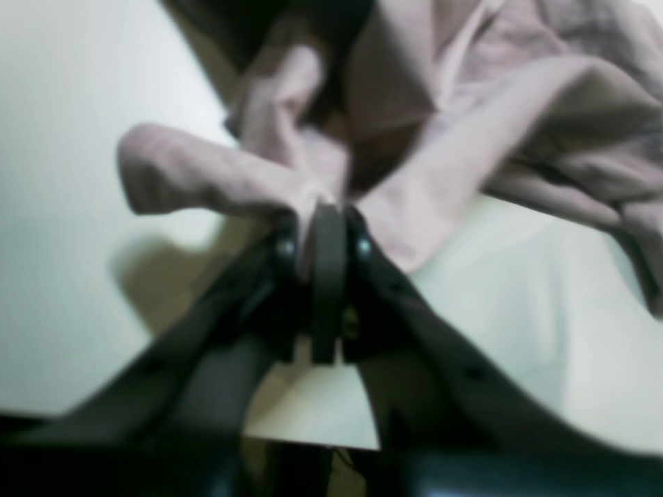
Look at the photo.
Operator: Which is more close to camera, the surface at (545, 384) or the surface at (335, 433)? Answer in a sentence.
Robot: The nearer one is the surface at (335, 433).
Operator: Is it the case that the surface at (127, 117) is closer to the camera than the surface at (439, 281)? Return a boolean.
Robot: true
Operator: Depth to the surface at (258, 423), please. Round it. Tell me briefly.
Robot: 19 cm.
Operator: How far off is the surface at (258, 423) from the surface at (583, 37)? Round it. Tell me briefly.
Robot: Estimated: 33 cm.
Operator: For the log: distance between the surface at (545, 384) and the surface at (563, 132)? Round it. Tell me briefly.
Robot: About 16 cm apart.
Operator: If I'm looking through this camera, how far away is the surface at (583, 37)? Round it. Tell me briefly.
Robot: About 27 cm from the camera.
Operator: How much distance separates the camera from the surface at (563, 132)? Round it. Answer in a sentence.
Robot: I'd estimate 24 cm.
